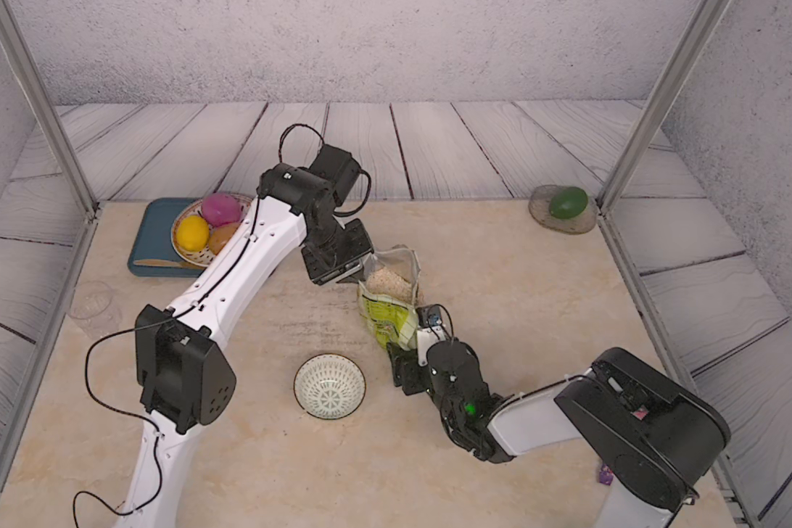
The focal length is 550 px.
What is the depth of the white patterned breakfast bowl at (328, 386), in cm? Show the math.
Physical size ≈ 12.0 cm
Edges: (303, 360), (354, 411)
Size in pixels = √((354 − 303)² + (411 − 360)²) = 72 px
Distance from the camera = focal length × physical size ÷ size in pixels = 550 × 12.0 ÷ 72 = 91.7 cm
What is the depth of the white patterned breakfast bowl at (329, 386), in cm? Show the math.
Physical size ≈ 11.8 cm
Edges: (304, 411), (354, 361)
Size in pixels = √((354 − 304)² + (411 − 361)²) = 71 px
Distance from the camera = focal length × physical size ÷ size in pixels = 550 × 11.8 ÷ 71 = 91.4 cm
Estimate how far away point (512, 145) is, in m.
1.160
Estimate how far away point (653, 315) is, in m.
1.095
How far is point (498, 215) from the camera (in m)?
1.217
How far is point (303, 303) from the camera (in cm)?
106.9
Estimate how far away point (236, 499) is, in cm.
83.9
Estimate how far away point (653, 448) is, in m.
0.484
